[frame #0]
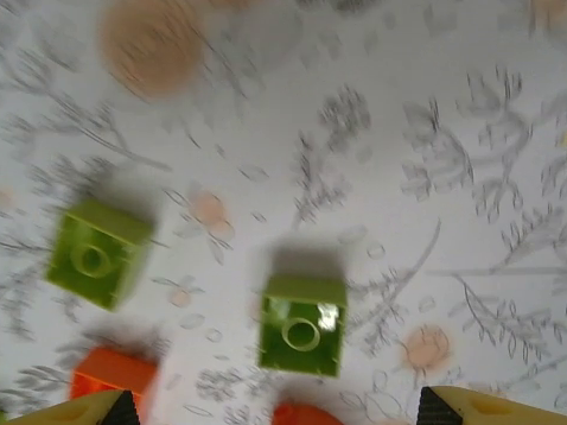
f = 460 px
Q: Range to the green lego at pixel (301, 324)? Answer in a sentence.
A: The green lego at pixel (301, 324) has a depth from the camera of 175 millimeters.
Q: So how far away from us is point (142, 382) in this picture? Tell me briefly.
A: The z-distance from the camera to point (142, 382) is 194 millimeters.
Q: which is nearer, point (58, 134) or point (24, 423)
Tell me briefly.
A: Depth-wise, of point (58, 134) and point (24, 423), the nearer is point (24, 423).
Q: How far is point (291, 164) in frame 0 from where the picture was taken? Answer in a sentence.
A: Point (291, 164) in frame 0 appears at a camera distance of 177 millimeters.
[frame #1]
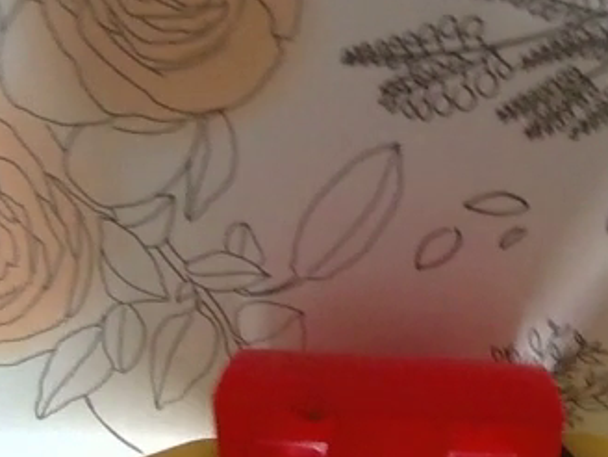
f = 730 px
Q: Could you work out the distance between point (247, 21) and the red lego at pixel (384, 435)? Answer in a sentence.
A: The distance from point (247, 21) to the red lego at pixel (384, 435) is 45 millimeters.
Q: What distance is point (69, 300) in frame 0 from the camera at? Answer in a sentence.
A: From where the picture was taken, point (69, 300) in frame 0 is about 205 millimeters away.
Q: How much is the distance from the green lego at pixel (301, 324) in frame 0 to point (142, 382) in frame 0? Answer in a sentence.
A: A string stretched from the green lego at pixel (301, 324) in frame 0 to point (142, 382) in frame 0 would measure 77 millimeters.
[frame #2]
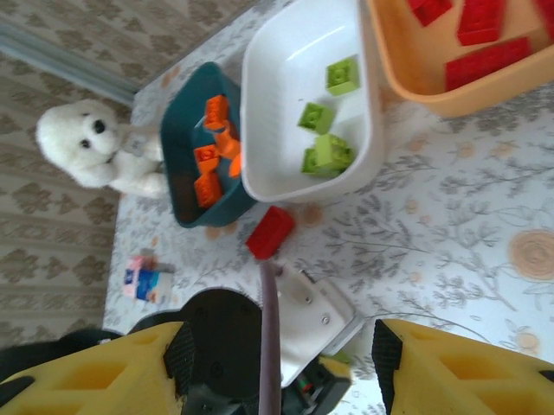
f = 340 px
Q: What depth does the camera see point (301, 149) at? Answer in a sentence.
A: From the viewpoint of this photo, point (301, 149) is 431 millimeters away.
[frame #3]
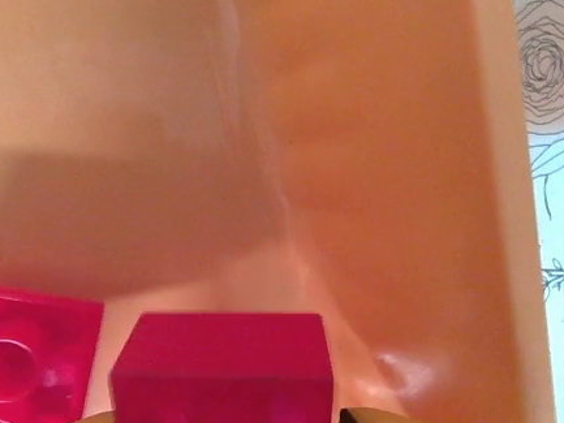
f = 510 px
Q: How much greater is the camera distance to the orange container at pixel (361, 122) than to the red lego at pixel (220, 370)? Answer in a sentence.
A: Measured from the camera, the orange container at pixel (361, 122) sits behind the red lego at pixel (220, 370) by 22 millimeters.
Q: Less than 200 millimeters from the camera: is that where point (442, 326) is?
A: yes
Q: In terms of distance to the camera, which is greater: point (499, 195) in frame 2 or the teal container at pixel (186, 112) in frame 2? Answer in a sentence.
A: Between point (499, 195) in frame 2 and the teal container at pixel (186, 112) in frame 2, the object deeper in the scene is the teal container at pixel (186, 112) in frame 2.
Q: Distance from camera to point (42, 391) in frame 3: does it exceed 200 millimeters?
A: no
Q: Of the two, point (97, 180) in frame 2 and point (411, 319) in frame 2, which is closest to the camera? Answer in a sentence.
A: Of point (97, 180) in frame 2 and point (411, 319) in frame 2, the lower depth value goes to point (411, 319) in frame 2.
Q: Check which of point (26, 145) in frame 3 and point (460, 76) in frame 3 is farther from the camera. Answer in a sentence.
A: Measured from the camera, the farther of point (26, 145) in frame 3 and point (460, 76) in frame 3 is point (26, 145) in frame 3.
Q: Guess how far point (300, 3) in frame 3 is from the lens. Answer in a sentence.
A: The camera sees point (300, 3) in frame 3 at a depth of 101 millimeters.
